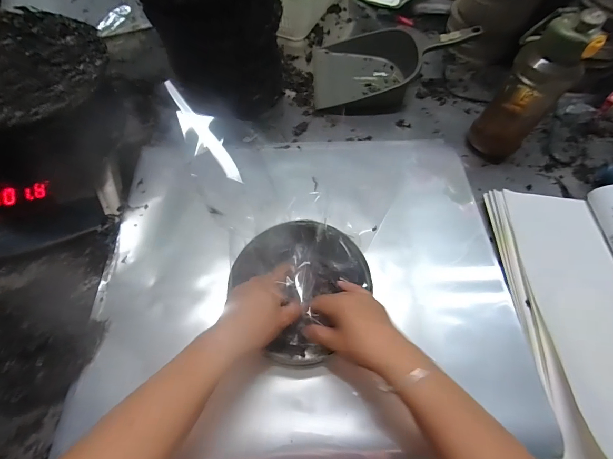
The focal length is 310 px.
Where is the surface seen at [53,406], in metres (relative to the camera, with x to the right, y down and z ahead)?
(-0.311, 0.218, 0.382)

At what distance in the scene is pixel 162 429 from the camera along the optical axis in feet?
0.862

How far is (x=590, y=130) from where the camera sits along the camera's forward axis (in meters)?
0.650

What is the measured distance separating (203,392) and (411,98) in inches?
27.49

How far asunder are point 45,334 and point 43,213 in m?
0.183

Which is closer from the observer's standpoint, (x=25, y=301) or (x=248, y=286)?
(x=248, y=286)

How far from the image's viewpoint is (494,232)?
518 mm

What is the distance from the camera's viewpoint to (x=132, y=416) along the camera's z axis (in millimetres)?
258

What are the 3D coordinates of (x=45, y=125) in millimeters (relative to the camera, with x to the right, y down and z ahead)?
(-305, -122, 364)

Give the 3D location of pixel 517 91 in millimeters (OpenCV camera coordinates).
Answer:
(392, -257, 579)

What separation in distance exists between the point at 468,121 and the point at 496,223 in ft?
0.838

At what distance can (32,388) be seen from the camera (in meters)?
0.385

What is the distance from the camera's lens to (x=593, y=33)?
0.418m

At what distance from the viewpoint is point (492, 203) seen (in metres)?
0.538

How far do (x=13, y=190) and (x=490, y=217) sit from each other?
751 mm

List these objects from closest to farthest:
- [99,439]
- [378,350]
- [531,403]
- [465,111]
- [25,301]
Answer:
1. [99,439]
2. [378,350]
3. [531,403]
4. [25,301]
5. [465,111]

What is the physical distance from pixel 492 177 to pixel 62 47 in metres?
0.699

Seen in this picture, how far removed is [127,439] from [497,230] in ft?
1.831

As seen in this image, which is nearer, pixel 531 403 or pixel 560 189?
pixel 531 403

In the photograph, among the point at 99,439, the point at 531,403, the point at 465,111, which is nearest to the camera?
the point at 99,439

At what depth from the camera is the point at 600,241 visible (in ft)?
1.713

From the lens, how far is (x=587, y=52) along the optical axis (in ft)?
1.406

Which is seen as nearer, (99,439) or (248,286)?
(99,439)
